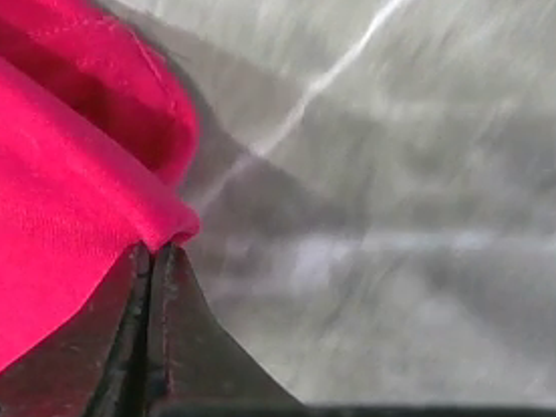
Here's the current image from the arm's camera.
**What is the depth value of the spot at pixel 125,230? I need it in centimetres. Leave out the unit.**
18

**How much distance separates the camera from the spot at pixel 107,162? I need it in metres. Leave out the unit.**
0.17

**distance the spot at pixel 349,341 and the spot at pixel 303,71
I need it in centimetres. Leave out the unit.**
7

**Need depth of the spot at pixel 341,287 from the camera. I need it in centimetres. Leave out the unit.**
19

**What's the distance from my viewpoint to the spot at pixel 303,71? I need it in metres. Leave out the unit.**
0.17

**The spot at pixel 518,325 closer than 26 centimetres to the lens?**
Yes.

